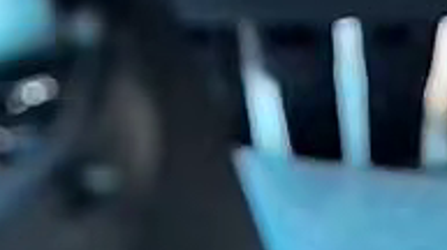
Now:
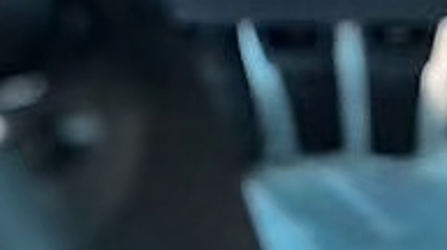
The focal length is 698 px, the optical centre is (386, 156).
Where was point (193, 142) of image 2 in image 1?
on the gripper
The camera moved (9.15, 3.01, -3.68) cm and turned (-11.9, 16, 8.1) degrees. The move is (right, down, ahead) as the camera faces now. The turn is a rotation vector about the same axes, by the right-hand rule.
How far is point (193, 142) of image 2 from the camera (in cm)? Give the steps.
Same point in image 1: it moves with the camera, so can't triangulate
Depth ≈ 7.1 cm
